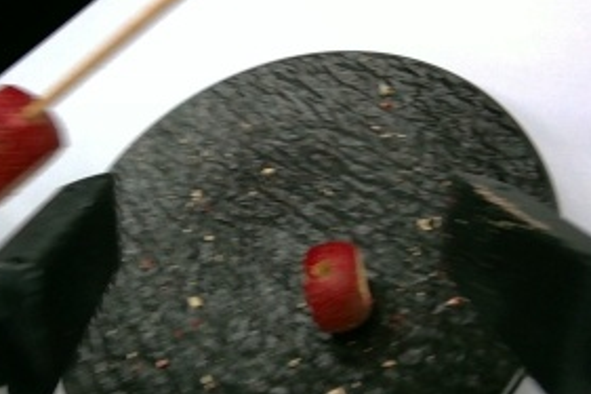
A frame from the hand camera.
> In camera depth, does carrying the red fruit chunk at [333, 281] to the round black speckled stone plate at [306, 156] take it farther from the lens or closer to the lens?
Farther.
> Hey, in this wrist-cam shot, is the red fruit chunk down or up from the round black speckled stone plate at [306, 156]?
Down.
> Quick check: is the red fruit chunk more than 3 cm wide?
No.
